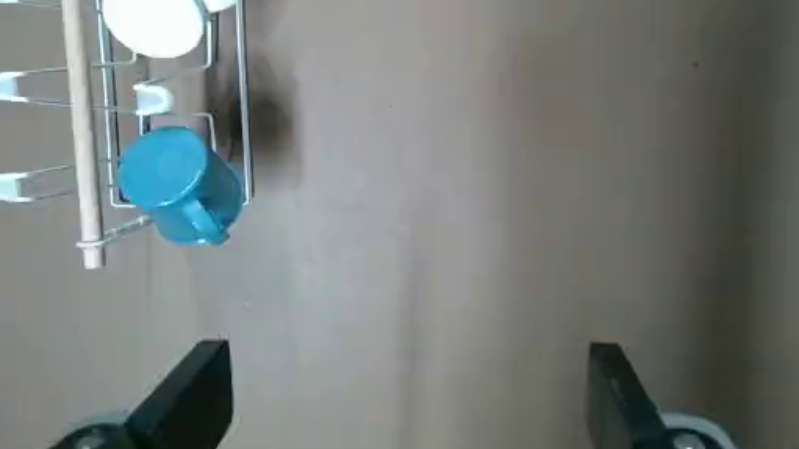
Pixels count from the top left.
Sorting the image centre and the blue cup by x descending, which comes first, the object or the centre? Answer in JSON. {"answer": "the centre"}
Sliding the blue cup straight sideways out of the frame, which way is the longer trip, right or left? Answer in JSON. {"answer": "right"}
